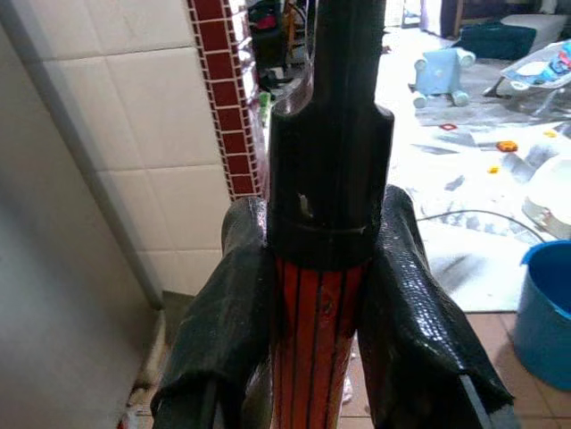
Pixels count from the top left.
For my depth test, please say which of the spot at <491, 310> and the spot at <305, 337> is the farther object.
[1] the spot at <491, 310> [2] the spot at <305, 337>
1
The spot at <520, 236> vs the spot at <513, 344>: is the first one farther from the camera?
[1] Yes [2] No
1
Depth of the spot at <119, 228> from the viewer?
[1] 894 mm [2] 1709 mm
1
In this image, which is closer: the spot at <155, 210> or the spot at <541, 188>?
[1] the spot at <155, 210> [2] the spot at <541, 188>
1
